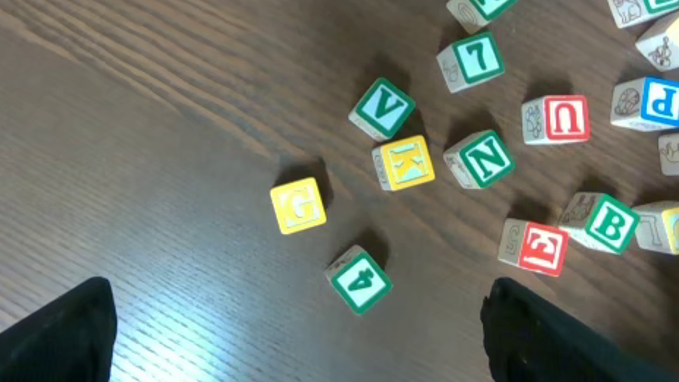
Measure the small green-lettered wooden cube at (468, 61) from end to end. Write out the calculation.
Actual size ~ 3.9 cm
Edge pixels: (442, 72), (498, 51)
Size in pixels = sqrt((498 - 442)**2 + (72 - 51)**2) = 60 px
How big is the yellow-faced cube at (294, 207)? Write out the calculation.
Actual size ~ 3.1 cm
Edge pixels: (275, 213), (321, 199)
Size in pixels = sqrt((321 - 275)**2 + (213 - 199)**2) = 48 px
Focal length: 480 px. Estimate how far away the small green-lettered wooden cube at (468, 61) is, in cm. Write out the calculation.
Distance from the camera = focal length * actual size / size in pixels = 480 * 3.9 / 60 = 31.2 cm
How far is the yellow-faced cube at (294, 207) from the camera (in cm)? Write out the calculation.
Distance from the camera = focal length * actual size / size in pixels = 480 * 3.1 / 48 = 31.0 cm
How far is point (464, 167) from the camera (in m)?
0.314
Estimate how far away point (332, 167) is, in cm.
33.7
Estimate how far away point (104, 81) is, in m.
0.337
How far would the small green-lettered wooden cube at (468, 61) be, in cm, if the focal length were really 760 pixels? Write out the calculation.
Distance from the camera = focal length * actual size / size in pixels = 760 * 3.9 / 60 = 49.4 cm
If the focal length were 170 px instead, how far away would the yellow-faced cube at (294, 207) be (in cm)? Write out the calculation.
Distance from the camera = focal length * actual size / size in pixels = 170 * 3.1 / 48 = 11.0 cm
